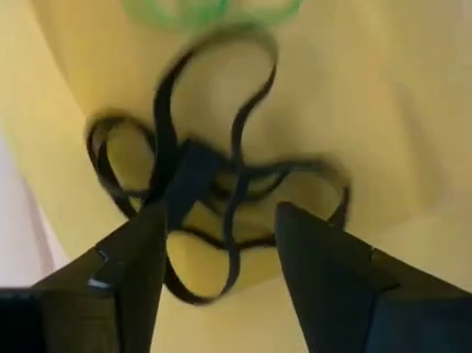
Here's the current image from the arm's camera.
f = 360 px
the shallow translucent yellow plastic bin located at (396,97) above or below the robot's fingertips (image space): above
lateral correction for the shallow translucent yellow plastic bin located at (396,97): right
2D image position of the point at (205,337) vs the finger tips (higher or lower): lower
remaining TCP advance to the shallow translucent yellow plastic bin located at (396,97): 10 cm
